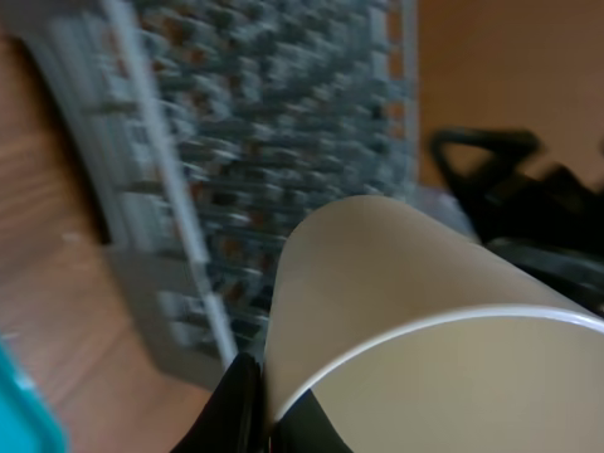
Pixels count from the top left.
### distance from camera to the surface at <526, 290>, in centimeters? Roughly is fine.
8 cm from the camera.

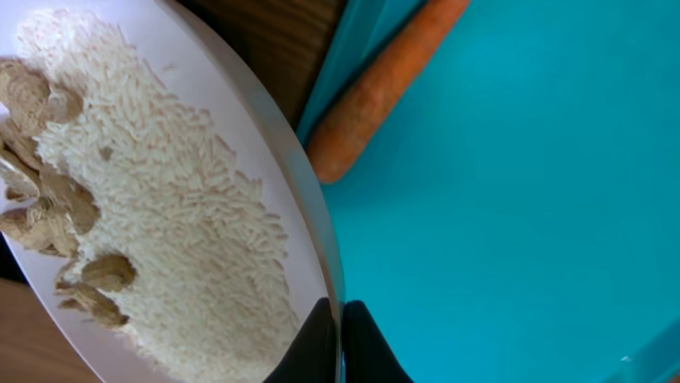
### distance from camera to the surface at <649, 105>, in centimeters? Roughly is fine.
18 cm from the camera.

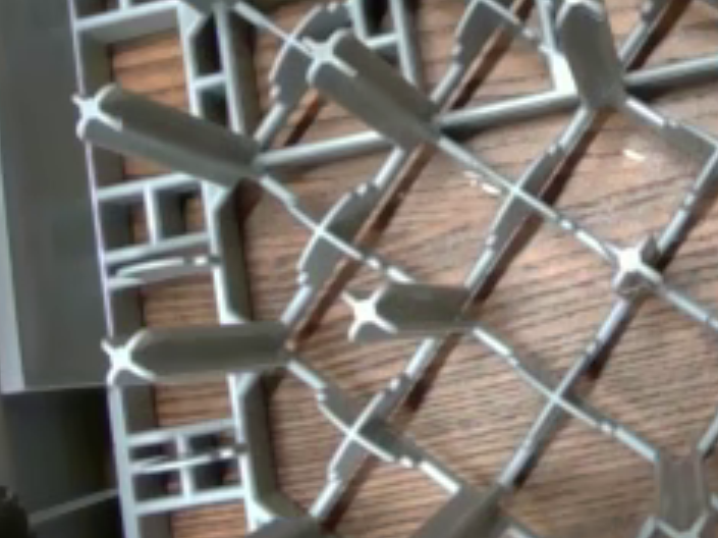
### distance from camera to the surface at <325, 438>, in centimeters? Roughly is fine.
29 cm from the camera.

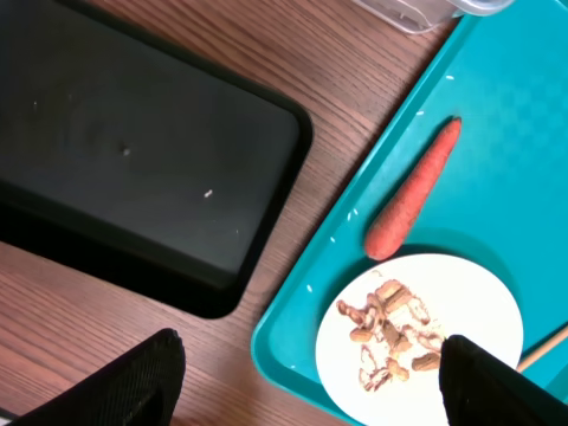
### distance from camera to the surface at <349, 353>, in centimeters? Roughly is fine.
35 cm from the camera.

